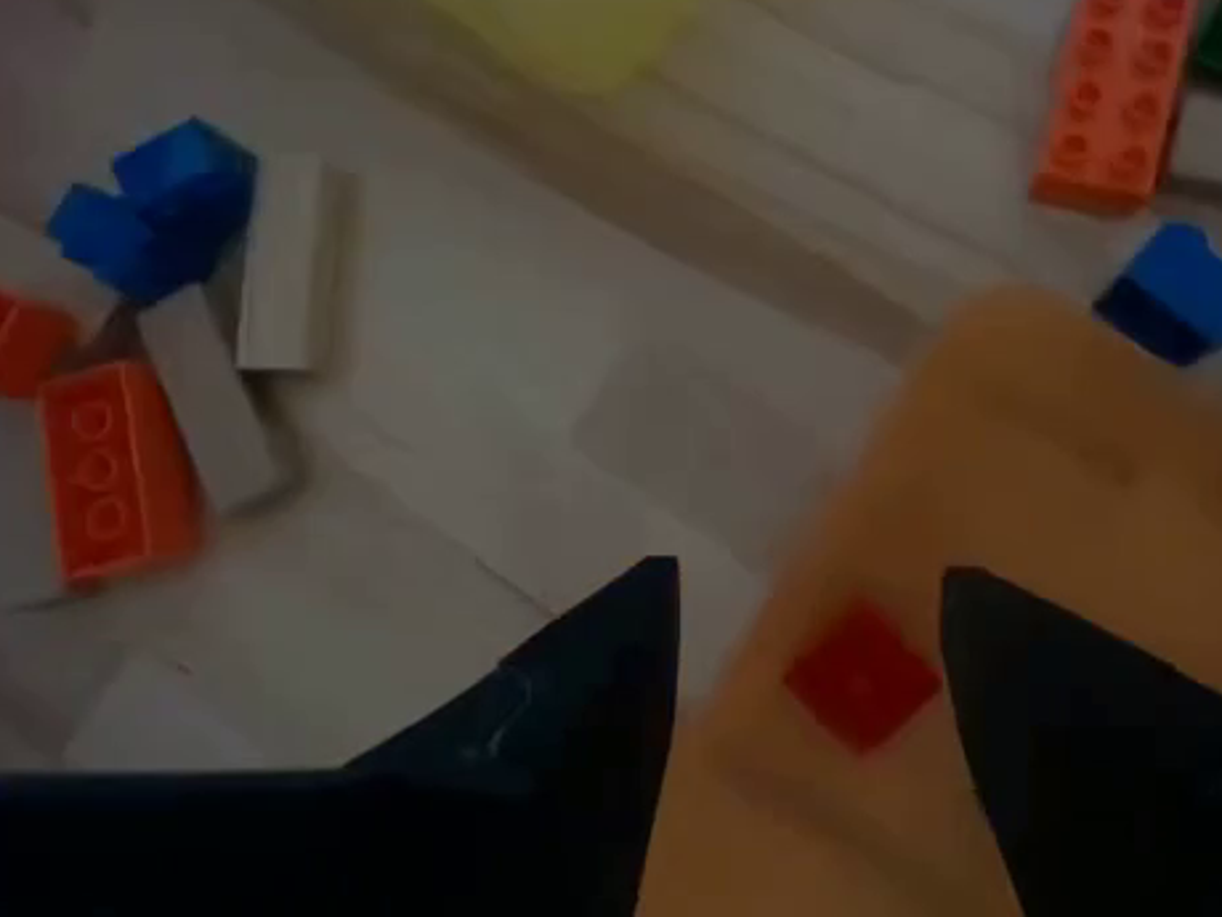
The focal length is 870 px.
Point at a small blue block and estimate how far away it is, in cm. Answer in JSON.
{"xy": [1183, 288], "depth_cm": 22.9}
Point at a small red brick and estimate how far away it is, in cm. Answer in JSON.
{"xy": [864, 681], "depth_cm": 23.6}
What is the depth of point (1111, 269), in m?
0.262
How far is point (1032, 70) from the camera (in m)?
0.272
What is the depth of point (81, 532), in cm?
27.0
